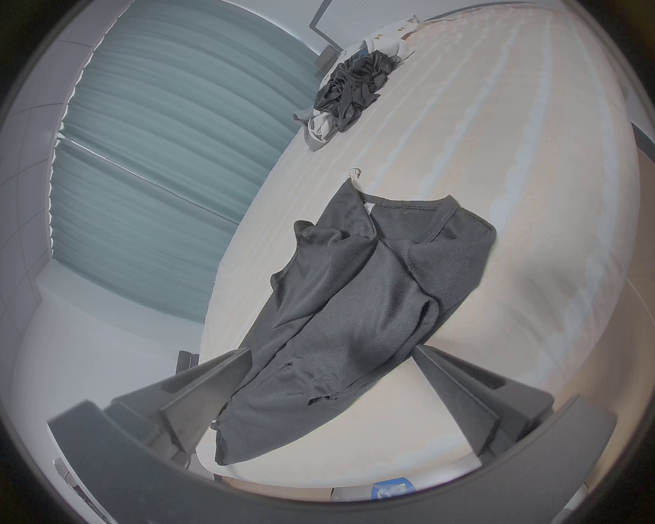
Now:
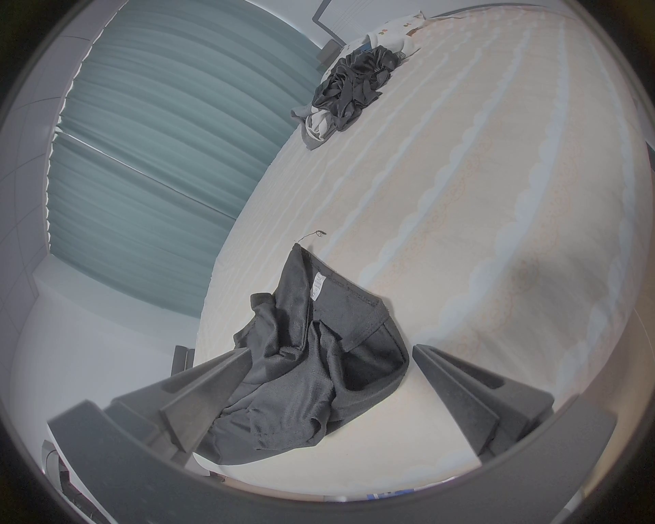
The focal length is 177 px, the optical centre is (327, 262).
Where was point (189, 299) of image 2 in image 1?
[192, 305]
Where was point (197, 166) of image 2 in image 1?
[200, 172]
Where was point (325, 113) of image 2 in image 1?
[327, 115]
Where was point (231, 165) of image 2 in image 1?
[233, 171]
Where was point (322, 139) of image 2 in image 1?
[325, 140]
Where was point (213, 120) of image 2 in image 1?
[216, 126]
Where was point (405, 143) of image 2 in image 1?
[403, 137]
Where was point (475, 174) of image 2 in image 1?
[468, 157]
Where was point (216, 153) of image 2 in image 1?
[219, 159]
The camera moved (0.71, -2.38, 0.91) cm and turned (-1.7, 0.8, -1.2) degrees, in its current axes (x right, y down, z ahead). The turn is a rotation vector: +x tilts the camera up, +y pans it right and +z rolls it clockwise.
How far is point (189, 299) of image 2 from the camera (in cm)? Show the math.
Same point in image 1: (192, 305)
Lens distortion: too large to triangulate
Depth by eye ≈ 189.9 cm
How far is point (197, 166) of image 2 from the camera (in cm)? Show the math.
Same point in image 1: (200, 172)
Lens distortion: too large to triangulate
Depth by eye ≈ 117.7 cm
